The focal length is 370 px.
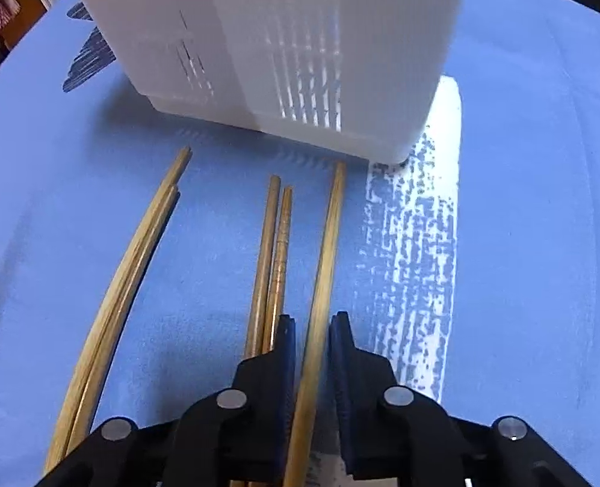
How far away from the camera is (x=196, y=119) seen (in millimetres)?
169

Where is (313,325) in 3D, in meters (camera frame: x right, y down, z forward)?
(0.005, 0.029, 0.130)

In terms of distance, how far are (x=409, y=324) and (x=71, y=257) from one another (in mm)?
150

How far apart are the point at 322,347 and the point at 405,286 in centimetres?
3.8

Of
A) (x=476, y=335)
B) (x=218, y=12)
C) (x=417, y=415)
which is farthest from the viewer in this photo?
(x=476, y=335)

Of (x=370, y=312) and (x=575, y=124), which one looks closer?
(x=370, y=312)

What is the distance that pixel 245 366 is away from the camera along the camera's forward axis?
3.77 inches

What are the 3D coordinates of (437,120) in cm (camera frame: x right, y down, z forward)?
(6.4, -5.7, 15.8)

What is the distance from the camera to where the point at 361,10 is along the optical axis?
0.264 ft

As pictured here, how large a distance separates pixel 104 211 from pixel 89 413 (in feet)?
0.299

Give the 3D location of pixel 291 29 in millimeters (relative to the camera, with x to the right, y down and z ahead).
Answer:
(-3, -63, 95)

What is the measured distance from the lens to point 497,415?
0.366ft

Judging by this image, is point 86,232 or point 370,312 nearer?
point 370,312

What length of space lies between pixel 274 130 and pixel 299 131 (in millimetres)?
13

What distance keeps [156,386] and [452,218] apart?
0.438 feet

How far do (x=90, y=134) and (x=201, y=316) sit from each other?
124mm

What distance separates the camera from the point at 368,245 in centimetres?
13.9

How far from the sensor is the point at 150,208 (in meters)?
0.152

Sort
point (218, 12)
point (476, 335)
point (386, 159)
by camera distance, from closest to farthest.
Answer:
point (218, 12) < point (476, 335) < point (386, 159)

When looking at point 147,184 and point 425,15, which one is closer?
point 425,15

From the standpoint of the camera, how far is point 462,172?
14.7cm

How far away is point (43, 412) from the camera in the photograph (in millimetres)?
125

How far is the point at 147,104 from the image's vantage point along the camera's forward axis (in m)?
0.178
